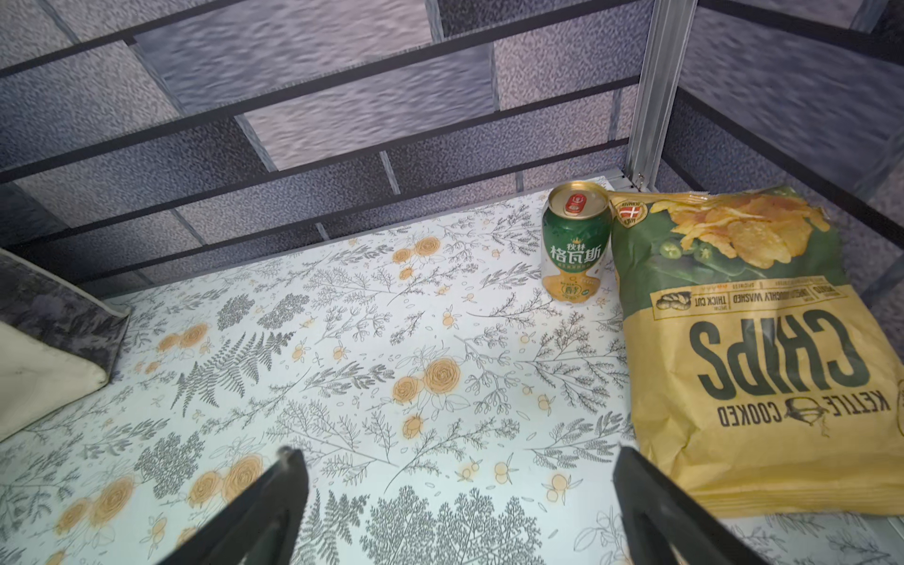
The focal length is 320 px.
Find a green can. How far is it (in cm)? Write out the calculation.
Location: (577, 249)
Endpoints: (577, 181), (577, 302)
Size in pixels = 302 - 181 = 121 px
True size: about 11.9 cm
Distance from the camera = focal length * true size / size in pixels = 320 * 11.9 / 121 = 31.5 cm
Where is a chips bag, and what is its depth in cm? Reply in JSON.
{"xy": [758, 343], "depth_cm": 23.6}
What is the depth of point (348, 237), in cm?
54.7
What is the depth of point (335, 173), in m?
0.507
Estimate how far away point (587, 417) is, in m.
0.285
